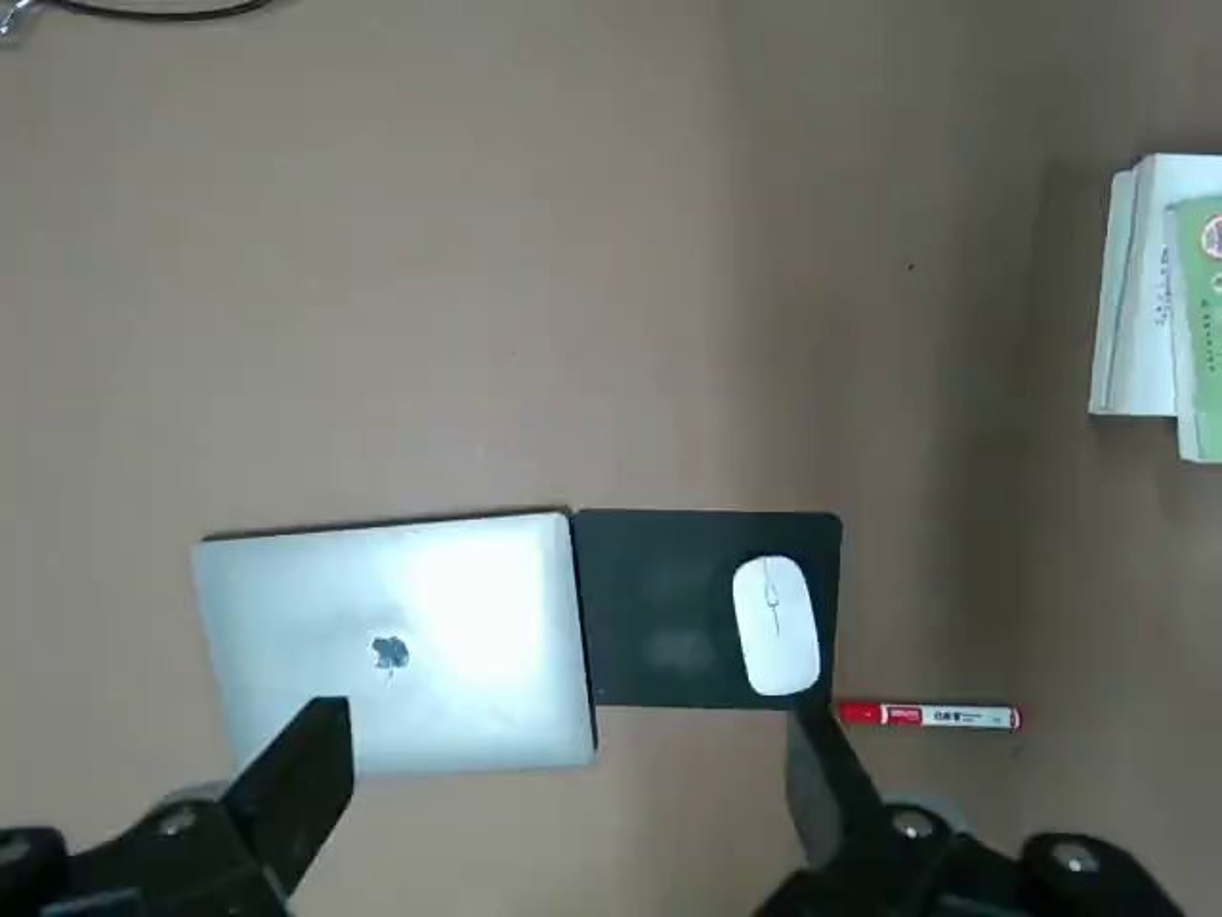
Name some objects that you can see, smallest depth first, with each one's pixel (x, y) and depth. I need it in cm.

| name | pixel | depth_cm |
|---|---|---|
| white computer mouse | [772, 597] | 56.4 |
| black mouse pad | [653, 585] | 58.6 |
| red marker pen | [982, 717] | 58.8 |
| silver laptop | [453, 646] | 59.5 |

